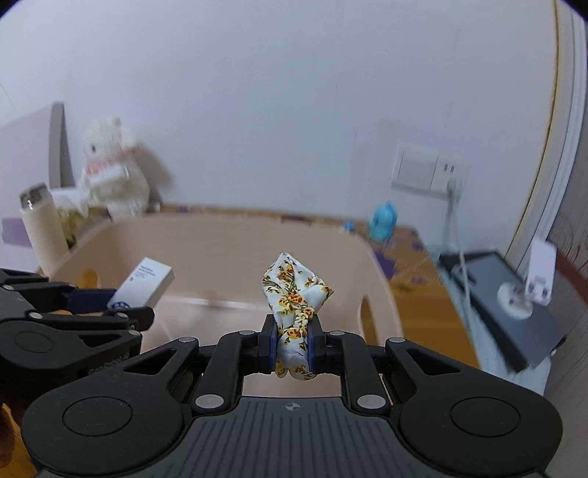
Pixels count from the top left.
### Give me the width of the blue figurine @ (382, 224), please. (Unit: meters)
0.044 meters

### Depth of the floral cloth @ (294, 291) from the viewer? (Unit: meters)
0.148 meters

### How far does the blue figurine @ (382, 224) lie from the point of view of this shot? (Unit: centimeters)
49.5 centimeters

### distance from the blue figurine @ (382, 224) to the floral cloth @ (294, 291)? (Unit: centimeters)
39.3 centimeters

